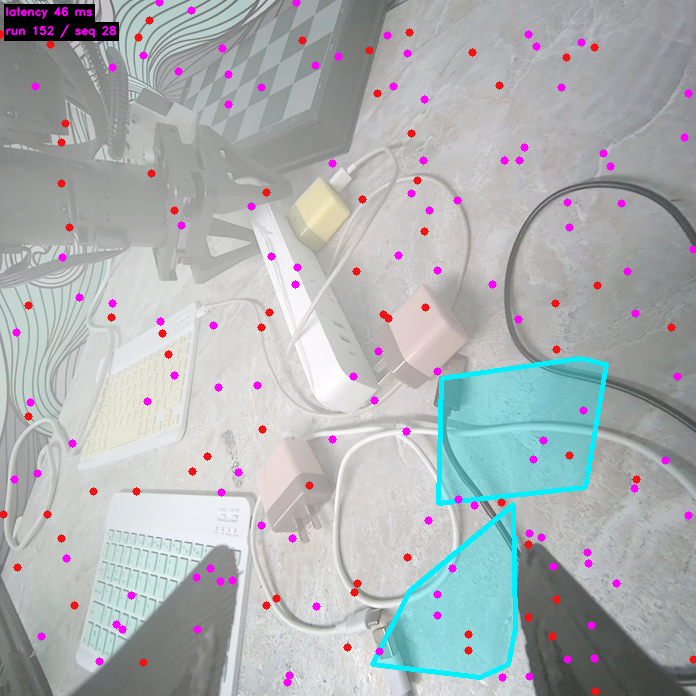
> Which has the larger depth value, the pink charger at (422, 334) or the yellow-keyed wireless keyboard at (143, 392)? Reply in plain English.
That would be the yellow-keyed wireless keyboard.
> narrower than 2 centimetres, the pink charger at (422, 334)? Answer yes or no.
No
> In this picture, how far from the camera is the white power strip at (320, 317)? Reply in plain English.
The depth is 26.2 centimetres.
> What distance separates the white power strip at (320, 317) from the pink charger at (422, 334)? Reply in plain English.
I'd say 7.4 centimetres.
